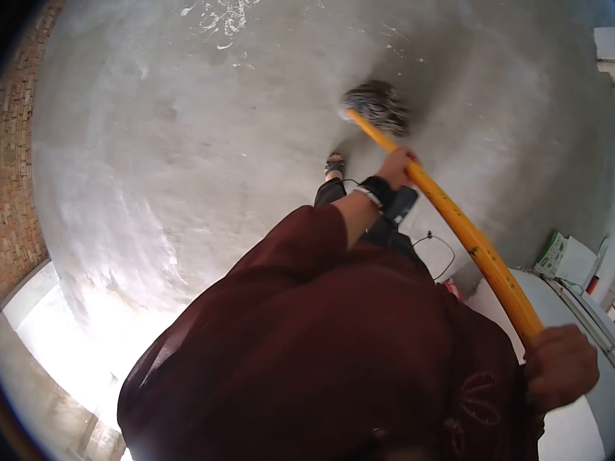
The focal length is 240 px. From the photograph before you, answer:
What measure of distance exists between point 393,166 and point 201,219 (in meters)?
1.30

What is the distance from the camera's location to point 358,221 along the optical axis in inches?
14.03

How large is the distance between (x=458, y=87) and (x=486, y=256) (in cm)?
124.7

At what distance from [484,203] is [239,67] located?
5.241ft

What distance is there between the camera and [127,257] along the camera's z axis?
1.65 metres

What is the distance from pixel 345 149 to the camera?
3.915ft

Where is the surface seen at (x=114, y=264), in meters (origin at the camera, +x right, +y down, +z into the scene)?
(-1.933, 0.348, 1.738)

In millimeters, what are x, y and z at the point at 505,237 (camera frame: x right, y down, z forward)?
(1356, 59, 1209)

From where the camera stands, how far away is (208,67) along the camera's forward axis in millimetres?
1017

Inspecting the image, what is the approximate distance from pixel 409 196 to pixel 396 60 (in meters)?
1.03

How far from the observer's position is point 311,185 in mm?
1230

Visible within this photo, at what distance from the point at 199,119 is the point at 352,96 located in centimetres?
84.3

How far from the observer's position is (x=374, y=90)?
0.92 meters

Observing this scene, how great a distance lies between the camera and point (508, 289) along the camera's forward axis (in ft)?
0.55

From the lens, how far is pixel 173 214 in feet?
4.57

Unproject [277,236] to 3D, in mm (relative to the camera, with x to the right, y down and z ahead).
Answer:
(-43, 8, 337)

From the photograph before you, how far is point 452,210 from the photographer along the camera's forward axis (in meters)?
0.27

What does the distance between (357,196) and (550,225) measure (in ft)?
6.34
